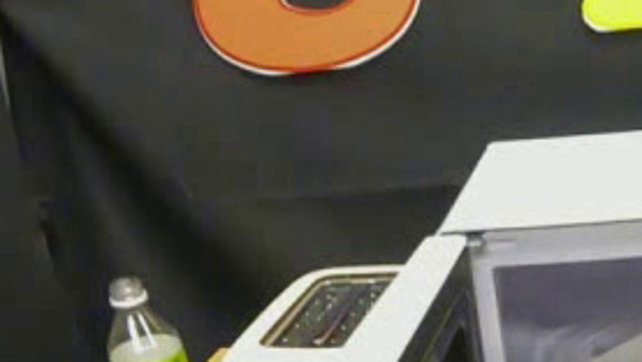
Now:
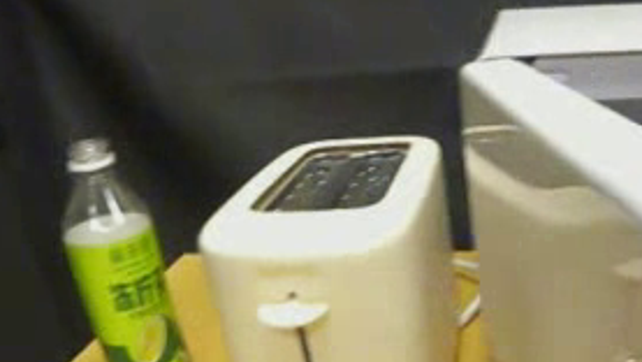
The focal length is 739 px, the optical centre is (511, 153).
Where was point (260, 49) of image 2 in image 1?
[282, 166]
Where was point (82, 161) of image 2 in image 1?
[120, 297]
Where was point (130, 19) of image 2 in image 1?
[164, 138]
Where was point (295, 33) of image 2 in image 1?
[313, 151]
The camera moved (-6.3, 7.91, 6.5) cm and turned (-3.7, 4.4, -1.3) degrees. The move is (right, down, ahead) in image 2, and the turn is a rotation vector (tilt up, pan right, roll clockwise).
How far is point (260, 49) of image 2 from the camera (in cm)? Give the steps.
Same point in image 1: (282, 166)
Lens distortion: too large to triangulate
Estimated depth ~ 72.1 cm
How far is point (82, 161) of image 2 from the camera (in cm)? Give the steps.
Same point in image 1: (120, 297)
Lens distortion: too large to triangulate
Estimated depth ~ 41.6 cm
